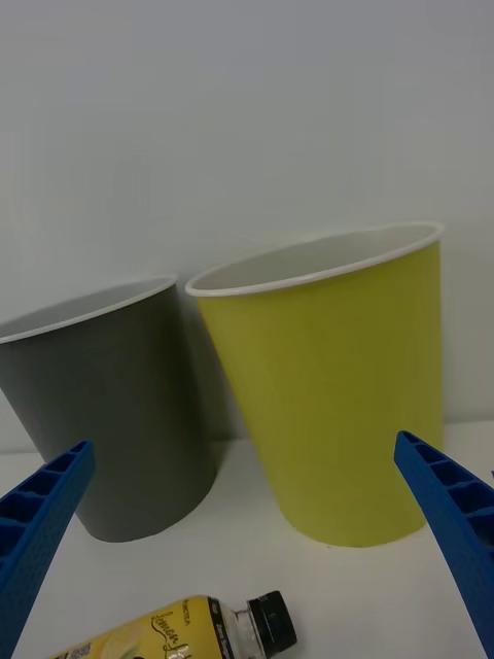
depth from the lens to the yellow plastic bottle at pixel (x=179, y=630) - 23.1 centimeters.
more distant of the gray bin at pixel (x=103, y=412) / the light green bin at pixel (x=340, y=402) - The gray bin.
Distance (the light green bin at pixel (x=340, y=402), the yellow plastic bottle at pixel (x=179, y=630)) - 17.0 centimeters.
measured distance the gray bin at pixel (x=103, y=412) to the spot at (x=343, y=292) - 23.5 centimeters.
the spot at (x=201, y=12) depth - 37.2 centimeters.
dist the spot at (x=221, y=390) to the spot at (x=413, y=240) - 29.4 centimeters.
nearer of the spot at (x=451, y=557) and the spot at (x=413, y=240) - The spot at (x=451, y=557).
